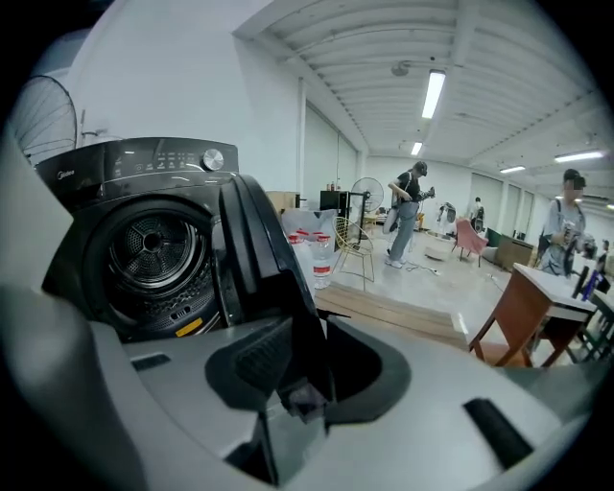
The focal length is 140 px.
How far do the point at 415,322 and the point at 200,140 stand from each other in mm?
1599

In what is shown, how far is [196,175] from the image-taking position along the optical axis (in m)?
0.314

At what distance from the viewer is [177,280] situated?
655 mm

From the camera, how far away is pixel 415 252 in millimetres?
2723

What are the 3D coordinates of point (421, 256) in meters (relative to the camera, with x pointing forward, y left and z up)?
(2.509, -2.204, -0.249)

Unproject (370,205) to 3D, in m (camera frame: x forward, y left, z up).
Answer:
(3.452, -1.487, 0.969)

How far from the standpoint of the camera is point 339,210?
247.0cm

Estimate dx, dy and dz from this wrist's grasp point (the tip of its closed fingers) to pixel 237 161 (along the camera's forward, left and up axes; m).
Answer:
(0.318, 0.245, 0.334)

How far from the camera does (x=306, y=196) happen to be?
2451 millimetres

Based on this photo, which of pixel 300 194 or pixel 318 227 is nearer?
pixel 318 227

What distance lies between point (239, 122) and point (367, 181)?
9.695ft

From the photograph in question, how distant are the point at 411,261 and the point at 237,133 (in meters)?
3.033

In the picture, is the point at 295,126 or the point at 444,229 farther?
the point at 444,229

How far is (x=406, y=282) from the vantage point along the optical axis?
1661 millimetres

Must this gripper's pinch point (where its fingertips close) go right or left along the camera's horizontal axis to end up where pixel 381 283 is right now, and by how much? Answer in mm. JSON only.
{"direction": "right", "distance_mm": 864}

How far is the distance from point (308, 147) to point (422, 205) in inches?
186.67

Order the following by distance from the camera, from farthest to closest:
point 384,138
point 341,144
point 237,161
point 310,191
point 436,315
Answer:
point 384,138
point 341,144
point 310,191
point 436,315
point 237,161

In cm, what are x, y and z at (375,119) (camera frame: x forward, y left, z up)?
(274.7, -157.0, 307.2)

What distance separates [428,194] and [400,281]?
1.266 m

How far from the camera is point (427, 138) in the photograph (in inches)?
109.33

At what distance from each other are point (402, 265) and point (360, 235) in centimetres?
106.6

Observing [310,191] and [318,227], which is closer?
[318,227]

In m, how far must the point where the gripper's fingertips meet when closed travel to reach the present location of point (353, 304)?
1.223

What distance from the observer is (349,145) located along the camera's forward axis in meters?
3.968

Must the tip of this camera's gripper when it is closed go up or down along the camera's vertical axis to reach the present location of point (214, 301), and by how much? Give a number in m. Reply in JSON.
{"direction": "down", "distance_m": 0.157}

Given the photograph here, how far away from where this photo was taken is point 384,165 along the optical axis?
188.16 inches

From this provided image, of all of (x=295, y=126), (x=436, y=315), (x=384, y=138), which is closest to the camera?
(x=436, y=315)
